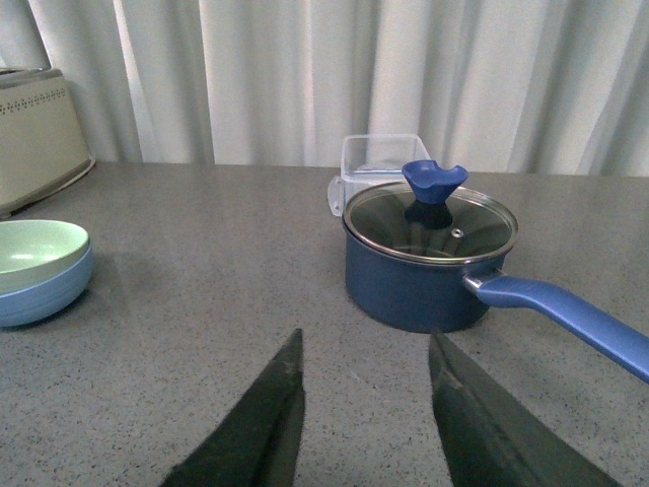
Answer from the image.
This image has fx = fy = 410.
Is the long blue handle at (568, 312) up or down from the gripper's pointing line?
Down.
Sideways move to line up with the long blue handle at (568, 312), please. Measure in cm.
Right 15.1 centimeters.
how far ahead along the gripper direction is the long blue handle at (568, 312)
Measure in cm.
13.1 centimeters.
